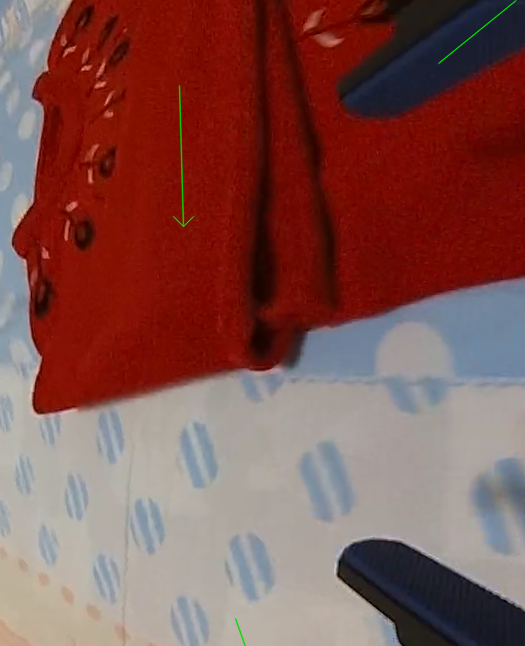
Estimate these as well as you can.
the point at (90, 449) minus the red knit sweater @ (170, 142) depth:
4.0 centimeters
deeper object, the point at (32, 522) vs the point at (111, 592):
The point at (32, 522)
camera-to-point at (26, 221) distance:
32.7 centimeters
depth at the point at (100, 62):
31.3 centimeters
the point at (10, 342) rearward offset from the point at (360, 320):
16.2 centimeters
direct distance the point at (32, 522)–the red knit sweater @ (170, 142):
25.7 centimeters
